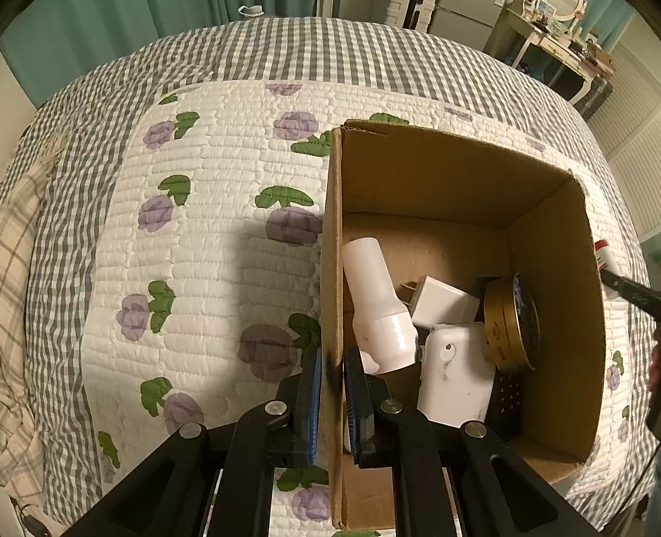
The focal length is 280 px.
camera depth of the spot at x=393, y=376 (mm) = 178
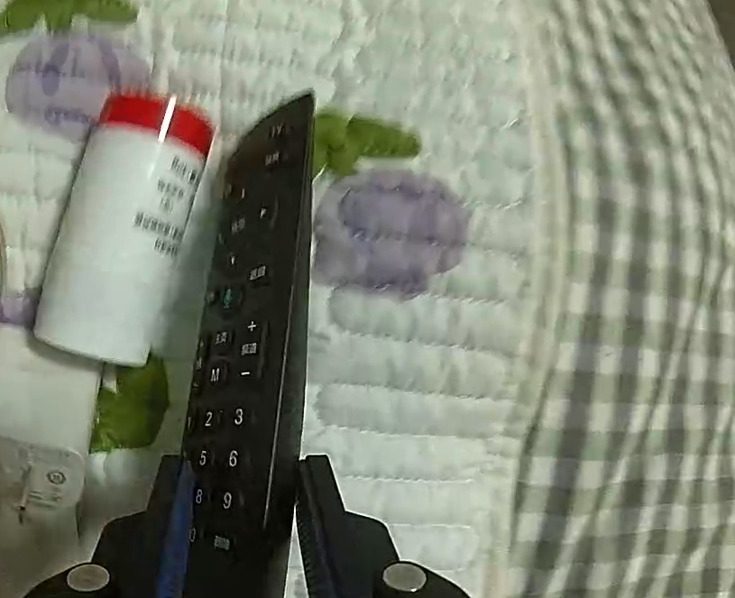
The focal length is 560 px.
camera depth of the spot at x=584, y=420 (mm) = 171
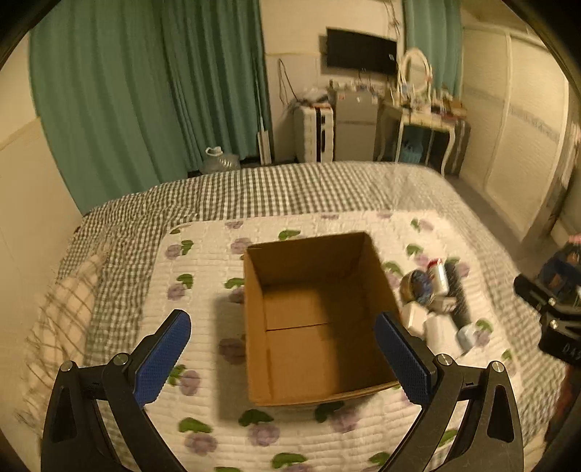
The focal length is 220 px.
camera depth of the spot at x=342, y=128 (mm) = 2038
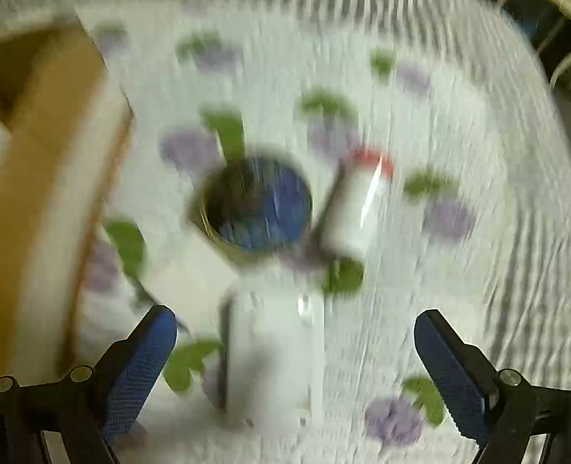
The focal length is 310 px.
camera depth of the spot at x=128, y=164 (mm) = 230
